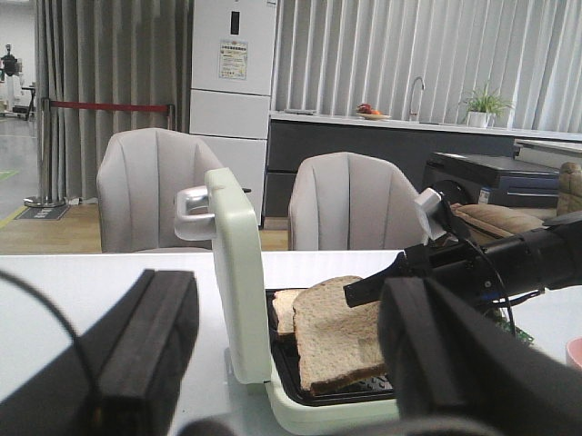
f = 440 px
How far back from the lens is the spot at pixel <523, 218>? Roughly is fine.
174 cm
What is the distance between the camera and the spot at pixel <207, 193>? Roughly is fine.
51 cm
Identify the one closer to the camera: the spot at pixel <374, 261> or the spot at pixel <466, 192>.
the spot at pixel <374, 261>
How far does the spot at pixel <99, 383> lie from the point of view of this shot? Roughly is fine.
8 cm
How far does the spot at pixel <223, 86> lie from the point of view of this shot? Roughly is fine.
323 cm
